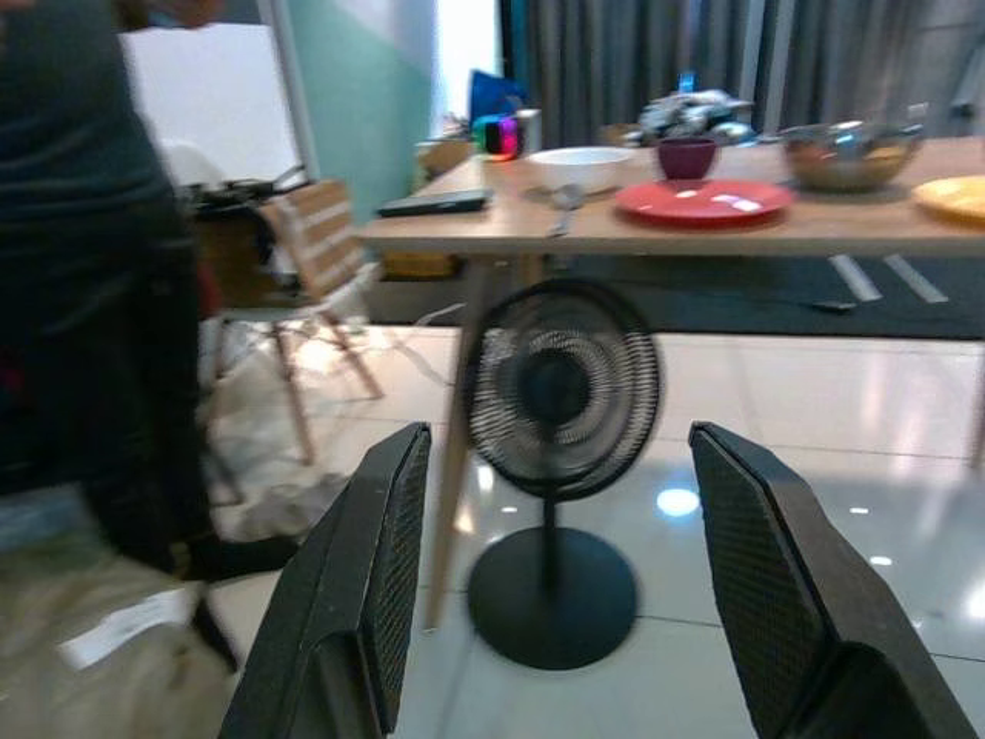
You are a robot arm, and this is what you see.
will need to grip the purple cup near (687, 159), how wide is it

roughly 0.075 metres

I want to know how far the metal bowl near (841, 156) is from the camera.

It's about 0.777 metres away.

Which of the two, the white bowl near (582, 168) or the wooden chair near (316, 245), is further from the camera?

I'd go with the wooden chair.

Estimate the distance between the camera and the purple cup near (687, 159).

0.832 metres or so.

